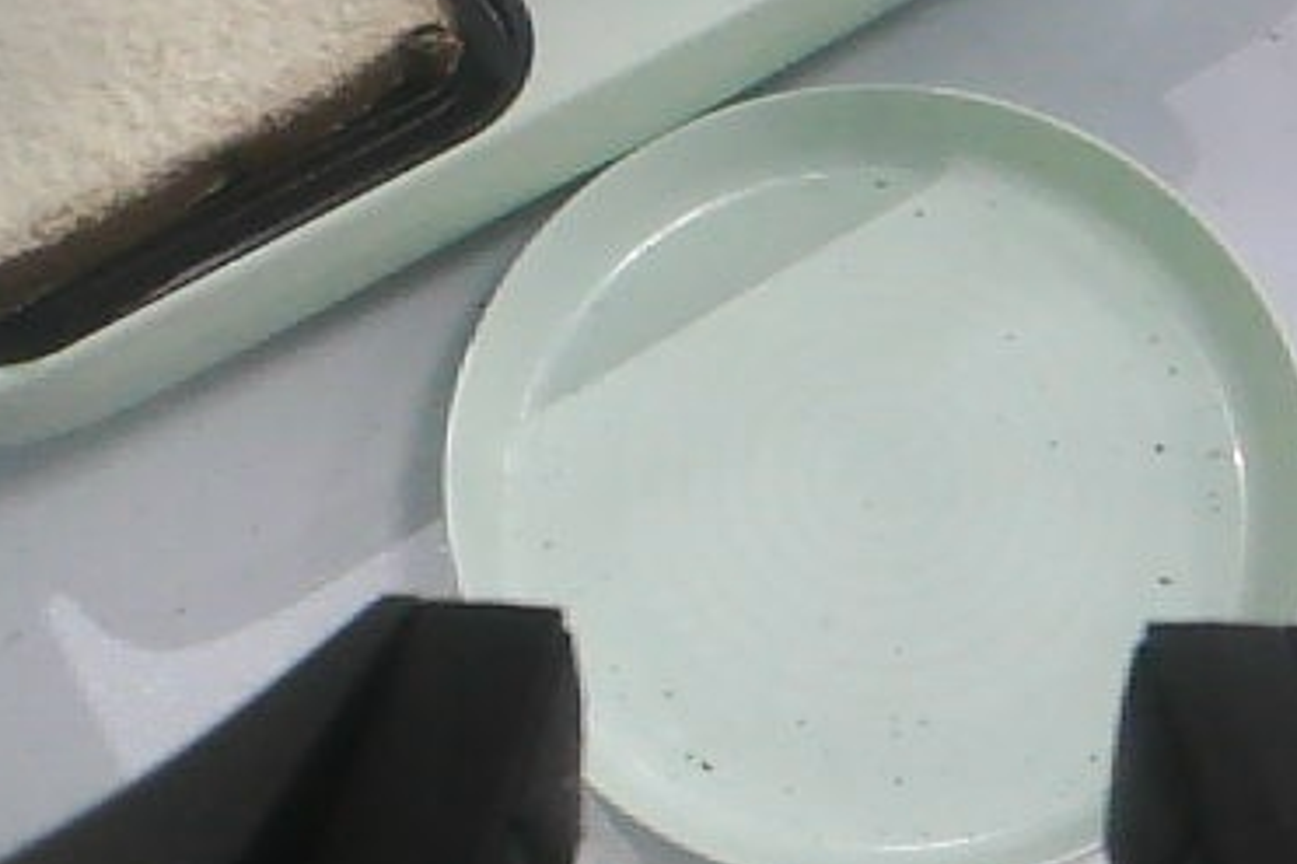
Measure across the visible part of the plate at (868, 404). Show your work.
Physical size ≈ 18.2 cm
Edge pixels: (597, 789), (1140, 171)
Size in pixels = √((1140 - 597)² + (789 - 171)²) = 823 px
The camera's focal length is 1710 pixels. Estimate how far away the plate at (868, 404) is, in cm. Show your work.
Depth = focal length · physical size / size in pixels = 1710 · 18.2 / 823 = 37.8 cm
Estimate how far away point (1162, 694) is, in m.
0.10
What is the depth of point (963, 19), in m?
0.44
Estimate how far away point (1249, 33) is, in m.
0.44
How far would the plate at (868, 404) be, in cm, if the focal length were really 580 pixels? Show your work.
Depth = focal length · physical size / size in pixels = 580 · 18.2 / 823 = 12.8 cm
